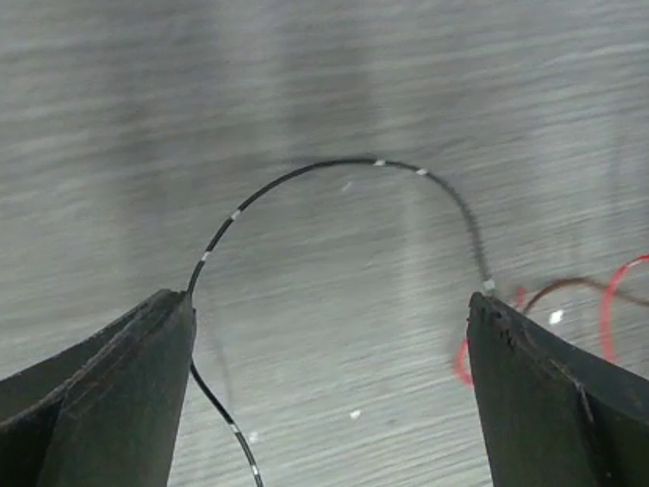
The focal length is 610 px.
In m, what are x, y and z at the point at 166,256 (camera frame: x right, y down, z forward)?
(-0.044, 0.004, 0.172)

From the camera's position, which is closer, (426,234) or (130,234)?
(130,234)

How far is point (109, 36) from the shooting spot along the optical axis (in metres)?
0.15

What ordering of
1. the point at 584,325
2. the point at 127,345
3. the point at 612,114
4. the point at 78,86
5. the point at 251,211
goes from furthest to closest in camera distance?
the point at 584,325
the point at 612,114
the point at 251,211
the point at 78,86
the point at 127,345

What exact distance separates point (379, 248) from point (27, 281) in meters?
0.10

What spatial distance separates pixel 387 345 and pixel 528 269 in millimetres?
55

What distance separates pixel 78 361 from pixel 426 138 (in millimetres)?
120

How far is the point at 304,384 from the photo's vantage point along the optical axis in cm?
19.7

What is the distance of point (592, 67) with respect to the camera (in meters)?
0.19

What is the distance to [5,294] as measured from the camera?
0.16 metres

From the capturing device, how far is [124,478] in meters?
0.10

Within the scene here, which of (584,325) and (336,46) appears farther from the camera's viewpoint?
(584,325)

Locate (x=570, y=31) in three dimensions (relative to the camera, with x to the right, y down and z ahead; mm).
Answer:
(76, -66, 186)

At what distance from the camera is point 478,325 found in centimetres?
13.9

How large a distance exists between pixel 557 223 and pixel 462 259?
0.04 meters

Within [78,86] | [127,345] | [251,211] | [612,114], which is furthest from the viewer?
[612,114]

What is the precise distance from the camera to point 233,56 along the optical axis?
0.528ft

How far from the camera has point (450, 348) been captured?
209mm

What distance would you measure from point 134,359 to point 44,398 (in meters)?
0.03

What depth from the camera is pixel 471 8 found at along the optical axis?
0.574ft

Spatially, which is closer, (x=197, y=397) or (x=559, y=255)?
(x=197, y=397)

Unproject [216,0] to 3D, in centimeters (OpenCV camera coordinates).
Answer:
(-2.8, -6.2, 15.6)

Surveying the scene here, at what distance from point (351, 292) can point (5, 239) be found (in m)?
0.10
